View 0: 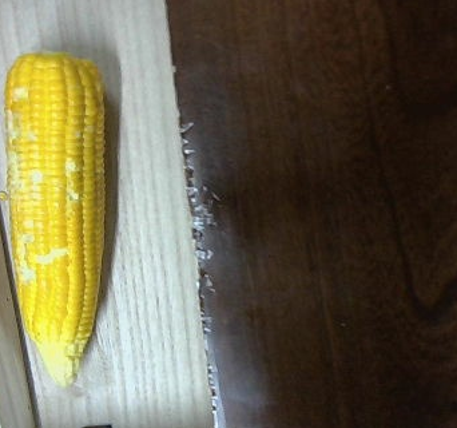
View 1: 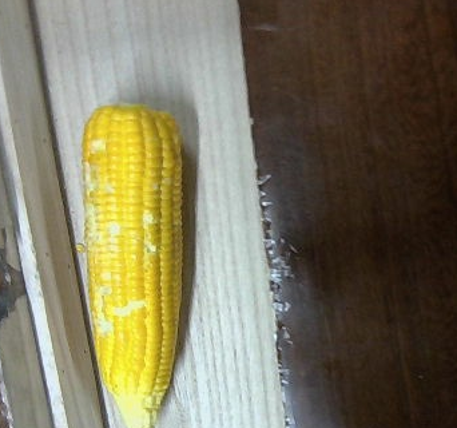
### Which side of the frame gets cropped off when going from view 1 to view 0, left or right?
Left.

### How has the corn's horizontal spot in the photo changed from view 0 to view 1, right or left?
Right.

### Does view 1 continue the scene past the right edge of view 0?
No.

